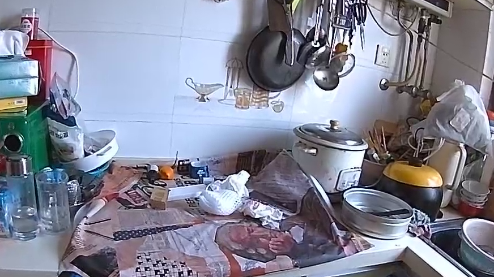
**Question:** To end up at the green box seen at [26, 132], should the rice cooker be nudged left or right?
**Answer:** left

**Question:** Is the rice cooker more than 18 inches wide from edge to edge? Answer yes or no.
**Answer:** no

